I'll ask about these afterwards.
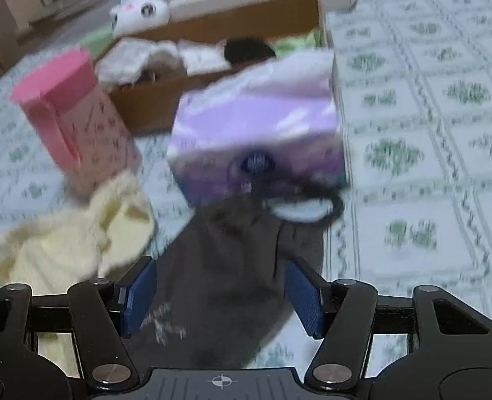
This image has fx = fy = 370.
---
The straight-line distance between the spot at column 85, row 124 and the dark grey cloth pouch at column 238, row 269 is 20.1 cm.
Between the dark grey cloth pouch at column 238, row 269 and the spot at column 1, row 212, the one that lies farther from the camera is the spot at column 1, row 212.
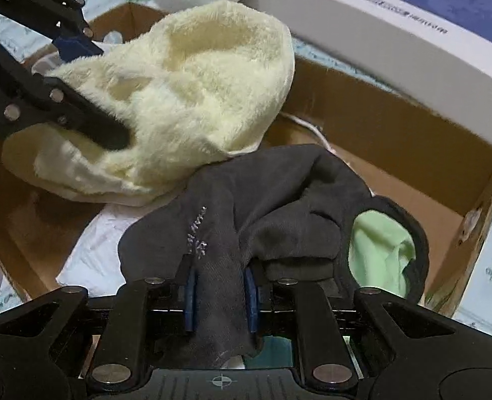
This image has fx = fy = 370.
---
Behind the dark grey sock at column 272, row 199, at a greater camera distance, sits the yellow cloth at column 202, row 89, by 4.8 cm.
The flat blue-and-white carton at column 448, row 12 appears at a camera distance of 29.1 cm.
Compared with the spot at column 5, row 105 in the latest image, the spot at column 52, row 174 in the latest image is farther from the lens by 5.4 cm.
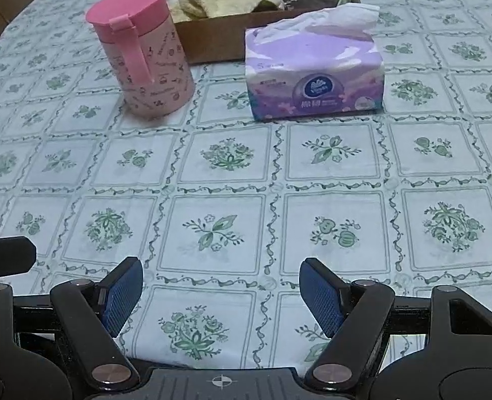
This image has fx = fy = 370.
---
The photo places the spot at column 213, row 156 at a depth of 36.8 cm.
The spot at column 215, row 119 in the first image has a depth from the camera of 29.0 cm.
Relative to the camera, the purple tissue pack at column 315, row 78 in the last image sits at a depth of 33.9 cm.
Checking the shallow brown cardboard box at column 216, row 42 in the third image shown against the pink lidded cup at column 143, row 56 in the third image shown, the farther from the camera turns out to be the shallow brown cardboard box.
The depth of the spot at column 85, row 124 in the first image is 32.6 cm.
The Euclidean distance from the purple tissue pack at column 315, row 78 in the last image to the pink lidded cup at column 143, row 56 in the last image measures 17.5 cm.
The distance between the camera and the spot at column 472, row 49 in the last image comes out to 40.8 cm.
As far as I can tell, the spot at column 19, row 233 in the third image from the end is 30.4 cm from the camera.
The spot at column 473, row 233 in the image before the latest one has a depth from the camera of 16.6 cm.
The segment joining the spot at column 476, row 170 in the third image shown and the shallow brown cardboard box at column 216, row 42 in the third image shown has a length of 33.5 cm.
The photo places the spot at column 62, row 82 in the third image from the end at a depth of 29.2 cm.
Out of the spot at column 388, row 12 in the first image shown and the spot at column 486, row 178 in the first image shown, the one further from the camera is the spot at column 388, row 12 in the first image shown.
